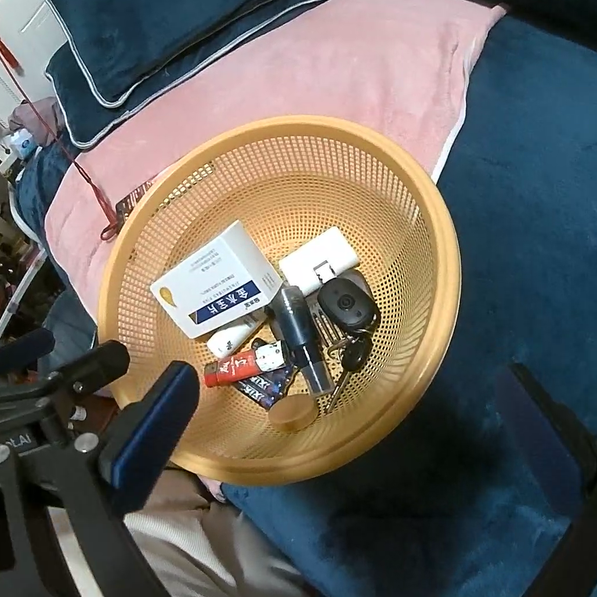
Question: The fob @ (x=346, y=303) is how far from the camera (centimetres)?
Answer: I'd say 29.1 cm.

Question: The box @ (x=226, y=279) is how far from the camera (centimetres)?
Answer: I'd say 26.1 cm.

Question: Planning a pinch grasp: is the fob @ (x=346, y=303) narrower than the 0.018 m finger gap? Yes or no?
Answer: no

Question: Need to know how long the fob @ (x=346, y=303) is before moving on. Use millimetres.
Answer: I make the fob @ (x=346, y=303) about 58 mm.

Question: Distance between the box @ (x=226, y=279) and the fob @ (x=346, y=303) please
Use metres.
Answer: Roughly 0.097 m in a straight line.

